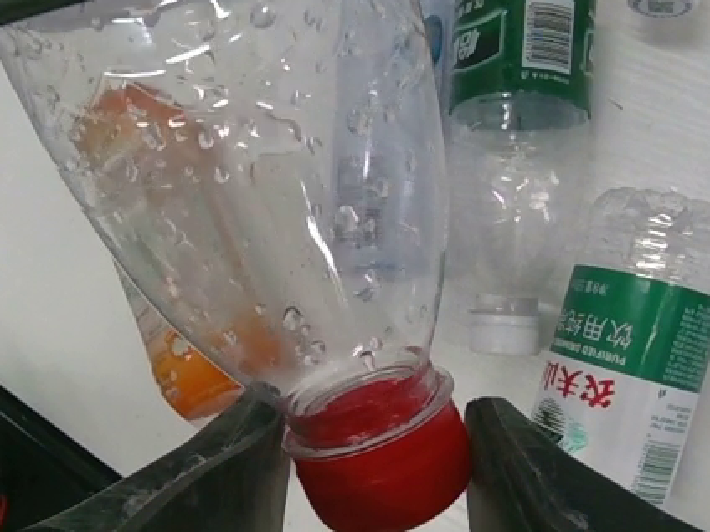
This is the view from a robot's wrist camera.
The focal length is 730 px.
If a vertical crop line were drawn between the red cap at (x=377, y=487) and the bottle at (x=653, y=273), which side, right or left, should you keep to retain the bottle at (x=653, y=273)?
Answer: Right
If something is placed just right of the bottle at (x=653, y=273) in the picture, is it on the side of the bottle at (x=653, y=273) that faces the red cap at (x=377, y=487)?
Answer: No
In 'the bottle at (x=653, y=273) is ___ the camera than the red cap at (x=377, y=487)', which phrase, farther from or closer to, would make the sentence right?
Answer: Farther from
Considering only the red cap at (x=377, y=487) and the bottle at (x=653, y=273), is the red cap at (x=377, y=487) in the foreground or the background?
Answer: The foreground
